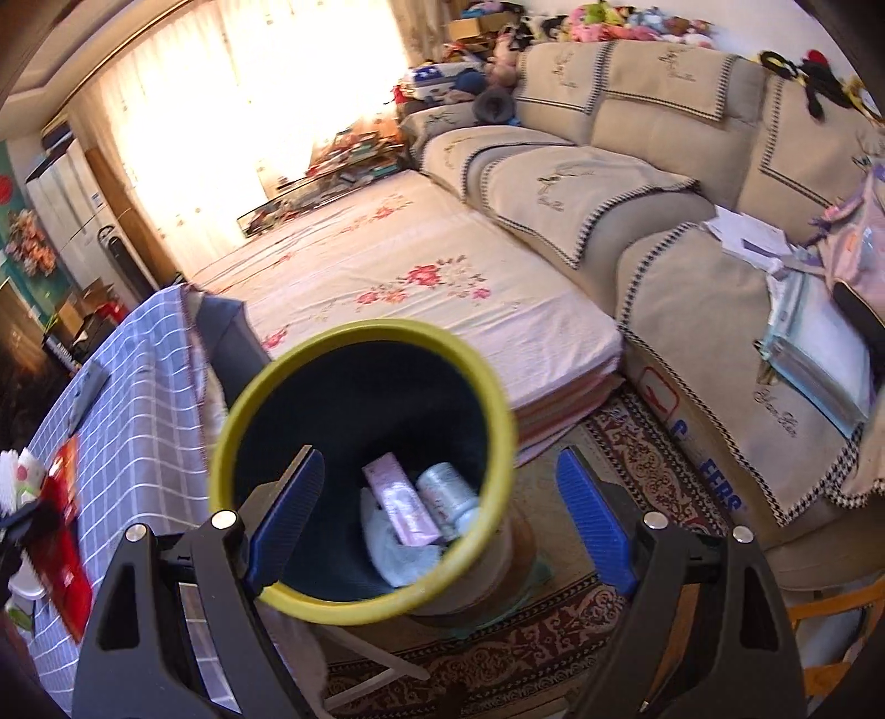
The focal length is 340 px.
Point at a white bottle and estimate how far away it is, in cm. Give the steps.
Location: (444, 491)
Edges: (432, 512), (467, 483)
Apparent span = sqrt((467 - 432)**2 + (512 - 483)**2) = 45 px
True span ~ 5.0 cm
Depth = focal length * true span / apparent span = 340 * 5.0 / 45 = 37.8 cm
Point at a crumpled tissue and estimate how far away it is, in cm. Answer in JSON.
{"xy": [398, 556], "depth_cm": 31.9}
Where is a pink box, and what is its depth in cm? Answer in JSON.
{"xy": [400, 503], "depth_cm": 34.7}
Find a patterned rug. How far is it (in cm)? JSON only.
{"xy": [636, 459], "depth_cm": 77.5}
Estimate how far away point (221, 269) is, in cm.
191.8
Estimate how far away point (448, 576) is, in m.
0.149
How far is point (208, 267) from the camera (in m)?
2.115
